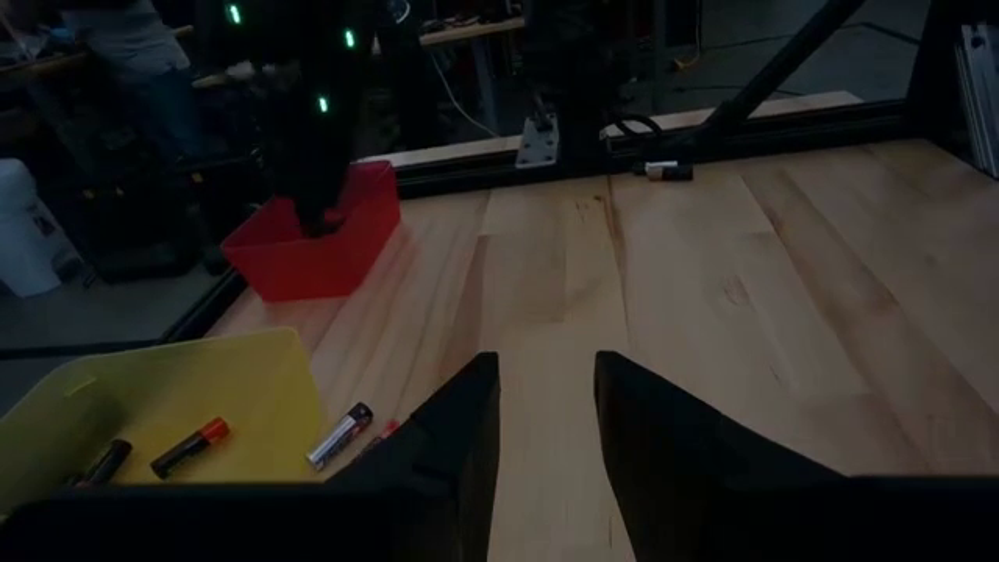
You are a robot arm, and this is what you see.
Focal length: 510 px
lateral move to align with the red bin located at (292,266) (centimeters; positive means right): -21
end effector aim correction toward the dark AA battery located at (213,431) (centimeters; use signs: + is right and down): -21, +16
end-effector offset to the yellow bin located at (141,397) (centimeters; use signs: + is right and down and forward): -28, +15, +22
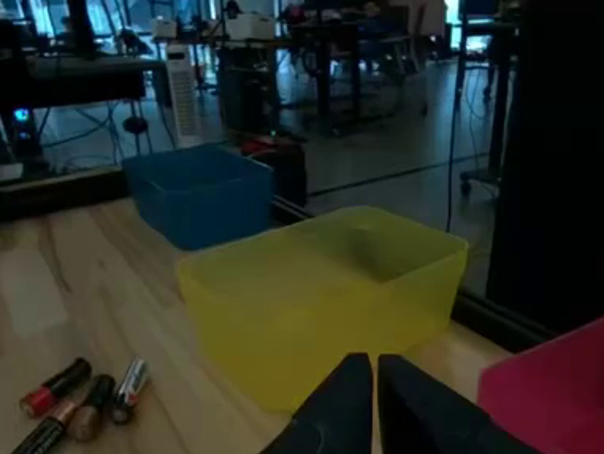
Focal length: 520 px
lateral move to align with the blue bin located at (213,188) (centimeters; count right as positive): -12
